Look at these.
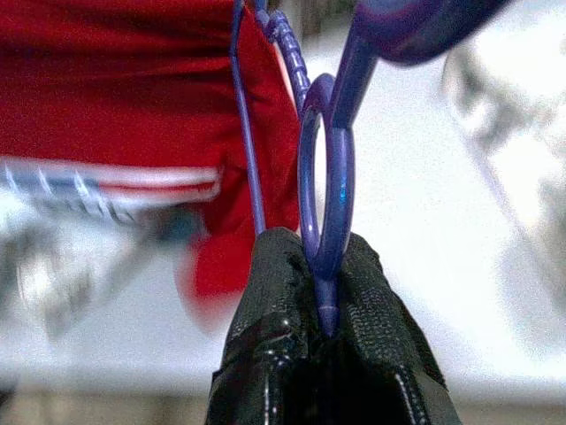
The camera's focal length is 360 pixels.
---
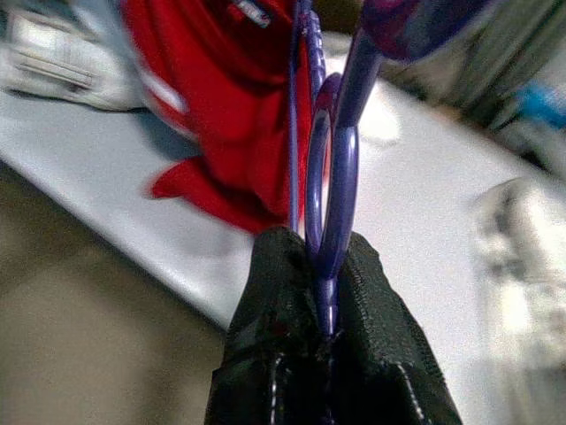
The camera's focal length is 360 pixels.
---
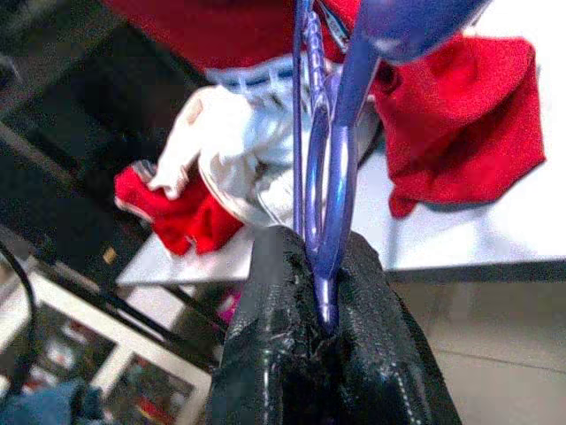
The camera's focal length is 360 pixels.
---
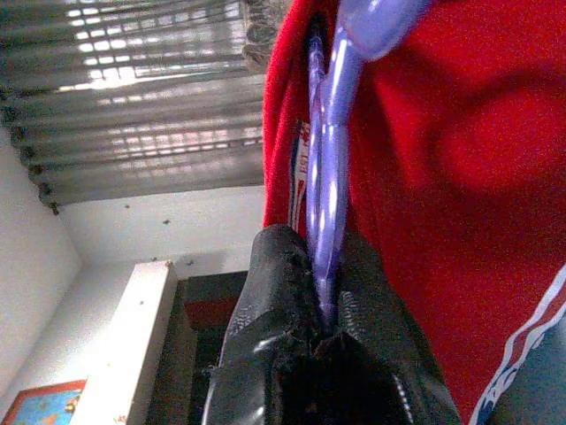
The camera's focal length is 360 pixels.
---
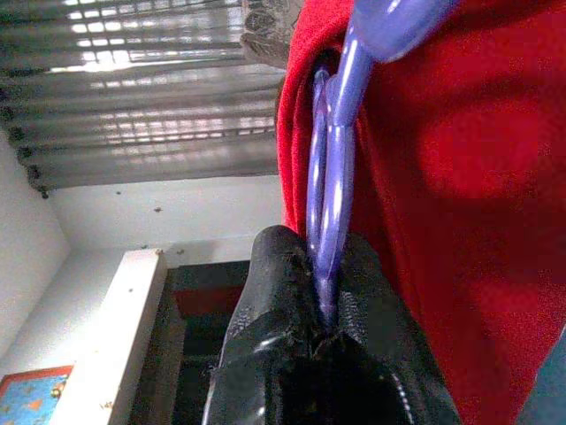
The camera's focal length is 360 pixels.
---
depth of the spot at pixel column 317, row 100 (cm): 8.1
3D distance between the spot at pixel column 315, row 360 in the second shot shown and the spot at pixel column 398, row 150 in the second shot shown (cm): 49.3
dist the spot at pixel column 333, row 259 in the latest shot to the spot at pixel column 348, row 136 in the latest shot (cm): 2.3
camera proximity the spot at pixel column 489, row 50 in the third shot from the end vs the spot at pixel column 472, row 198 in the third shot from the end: spot at pixel column 472, row 198 in the third shot from the end
